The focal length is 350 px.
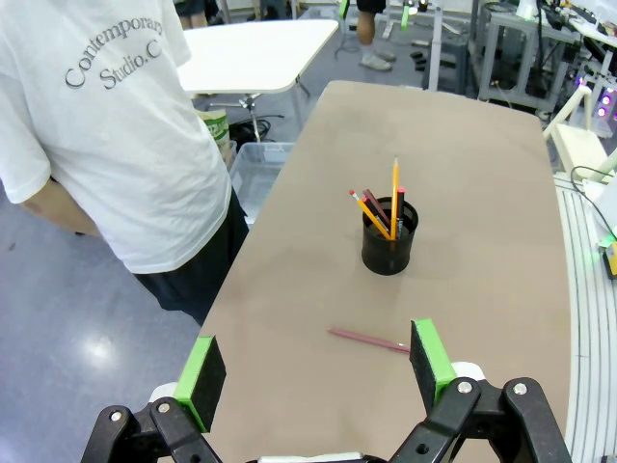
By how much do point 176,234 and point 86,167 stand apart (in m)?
0.24

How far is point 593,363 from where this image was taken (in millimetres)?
526

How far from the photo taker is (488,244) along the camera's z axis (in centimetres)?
57.3

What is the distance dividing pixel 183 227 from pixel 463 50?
2.28m

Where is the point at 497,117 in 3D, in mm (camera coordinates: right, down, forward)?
(484, -317, 779)

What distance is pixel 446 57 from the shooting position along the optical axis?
8.033 feet

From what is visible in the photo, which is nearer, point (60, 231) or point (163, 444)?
point (163, 444)

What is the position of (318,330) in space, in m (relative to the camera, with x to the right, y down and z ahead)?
(0.012, 0.138, 0.521)

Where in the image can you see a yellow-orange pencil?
[394,188]

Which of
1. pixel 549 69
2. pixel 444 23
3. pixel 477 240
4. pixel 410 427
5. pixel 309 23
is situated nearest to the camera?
pixel 410 427

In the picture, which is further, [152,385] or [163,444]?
[152,385]

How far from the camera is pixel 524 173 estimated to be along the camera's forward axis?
66.1 cm

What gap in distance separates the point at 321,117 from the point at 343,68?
7.329 ft

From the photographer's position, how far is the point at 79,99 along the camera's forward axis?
1.358ft

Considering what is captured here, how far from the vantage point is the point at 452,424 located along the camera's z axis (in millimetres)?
80

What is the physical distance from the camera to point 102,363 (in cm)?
147.4

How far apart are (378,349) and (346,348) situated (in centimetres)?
4.7

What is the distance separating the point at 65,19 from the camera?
0.33m
